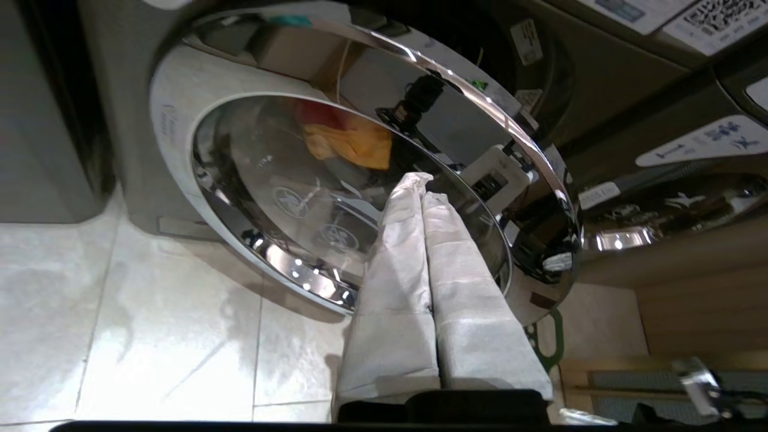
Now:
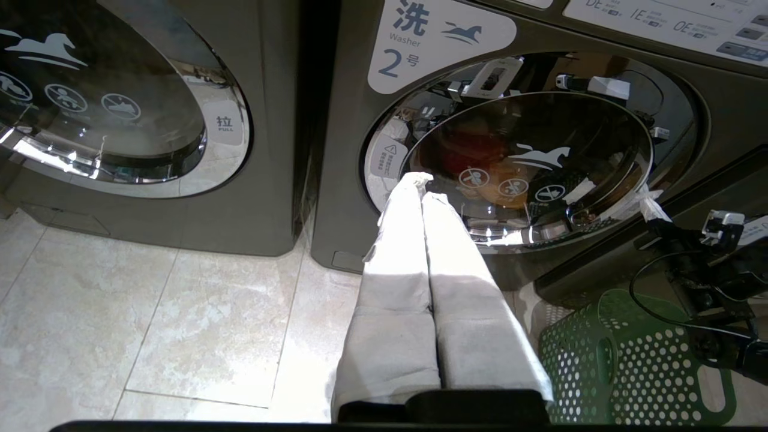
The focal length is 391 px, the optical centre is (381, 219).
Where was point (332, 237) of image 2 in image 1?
[149, 201]
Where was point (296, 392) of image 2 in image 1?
[114, 393]
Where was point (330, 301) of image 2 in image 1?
[160, 275]
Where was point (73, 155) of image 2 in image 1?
out of view
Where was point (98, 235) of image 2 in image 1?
out of view
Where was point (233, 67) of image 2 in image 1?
out of view
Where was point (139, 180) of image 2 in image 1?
out of view
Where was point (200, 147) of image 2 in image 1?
out of view
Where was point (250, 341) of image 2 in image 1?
[40, 338]
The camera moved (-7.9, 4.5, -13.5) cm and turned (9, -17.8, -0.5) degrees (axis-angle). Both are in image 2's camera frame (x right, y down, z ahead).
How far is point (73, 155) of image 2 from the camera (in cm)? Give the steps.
Match in image 1: out of view, so can't triangulate
Estimated depth ~ 72.9 cm
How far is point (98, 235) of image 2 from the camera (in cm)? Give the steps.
Match in image 1: out of view, so can't triangulate
Estimated depth ~ 111.6 cm
